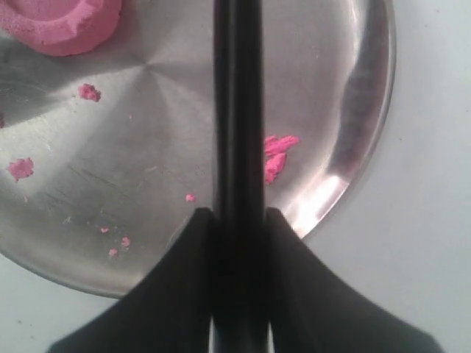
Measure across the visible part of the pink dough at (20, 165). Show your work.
Real size ≈ 1.1 cm
Edges: (17, 159), (25, 177)
Size in pixels = sqrt((25 - 17)^2 + (177 - 159)^2) = 20 px
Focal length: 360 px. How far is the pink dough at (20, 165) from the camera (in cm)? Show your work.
Depth = focal length * real size / size in pixels = 360 * 1.1 / 20 = 19.8 cm
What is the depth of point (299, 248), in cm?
9.1
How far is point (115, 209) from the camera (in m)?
0.21
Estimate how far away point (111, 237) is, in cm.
21.0
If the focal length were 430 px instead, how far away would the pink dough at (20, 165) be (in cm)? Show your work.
Depth = focal length * real size / size in pixels = 430 * 1.1 / 20 = 23.7 cm
